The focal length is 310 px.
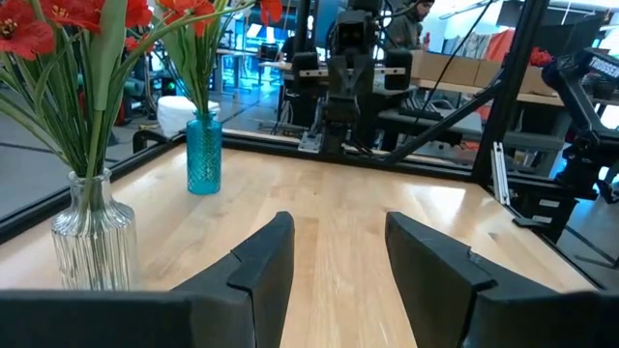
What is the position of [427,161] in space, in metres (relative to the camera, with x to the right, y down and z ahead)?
(0.291, -0.040, 0.794)

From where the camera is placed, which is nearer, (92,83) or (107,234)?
(92,83)

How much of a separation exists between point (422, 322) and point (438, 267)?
0.78 inches

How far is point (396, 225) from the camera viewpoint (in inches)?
3.91

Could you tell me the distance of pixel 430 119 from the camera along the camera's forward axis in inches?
44.40

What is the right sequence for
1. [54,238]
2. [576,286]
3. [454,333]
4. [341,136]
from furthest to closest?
[341,136], [576,286], [54,238], [454,333]

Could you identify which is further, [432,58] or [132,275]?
[432,58]

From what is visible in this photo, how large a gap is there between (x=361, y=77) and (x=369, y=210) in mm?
218

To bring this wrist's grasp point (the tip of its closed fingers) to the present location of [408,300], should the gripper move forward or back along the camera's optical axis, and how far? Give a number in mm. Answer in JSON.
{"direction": "back", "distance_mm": 20}

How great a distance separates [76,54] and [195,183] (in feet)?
1.060

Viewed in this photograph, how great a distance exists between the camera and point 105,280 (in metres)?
0.258

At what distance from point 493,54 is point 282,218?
3112 mm

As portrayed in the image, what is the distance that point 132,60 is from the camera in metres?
0.238

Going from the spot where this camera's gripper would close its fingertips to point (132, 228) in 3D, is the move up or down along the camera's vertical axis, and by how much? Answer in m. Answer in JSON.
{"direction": "down", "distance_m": 0.026}

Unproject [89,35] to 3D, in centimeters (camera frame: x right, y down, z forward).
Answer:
(-14.5, -9.3, 20.2)

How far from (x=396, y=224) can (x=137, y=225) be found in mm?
402

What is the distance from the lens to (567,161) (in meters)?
0.736

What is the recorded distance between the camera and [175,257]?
0.359m

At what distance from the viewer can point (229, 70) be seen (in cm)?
420.3

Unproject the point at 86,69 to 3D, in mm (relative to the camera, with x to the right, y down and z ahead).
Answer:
(-151, -73, 208)

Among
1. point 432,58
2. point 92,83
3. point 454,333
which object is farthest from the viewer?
point 432,58

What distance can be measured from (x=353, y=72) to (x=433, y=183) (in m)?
0.373

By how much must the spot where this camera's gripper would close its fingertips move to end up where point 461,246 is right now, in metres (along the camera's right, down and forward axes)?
(0.027, -0.002, -0.032)

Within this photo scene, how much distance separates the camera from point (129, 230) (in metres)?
0.267

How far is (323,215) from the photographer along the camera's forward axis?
50.2cm

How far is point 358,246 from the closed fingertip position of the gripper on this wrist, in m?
0.335

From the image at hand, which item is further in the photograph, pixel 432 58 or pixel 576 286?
pixel 432 58
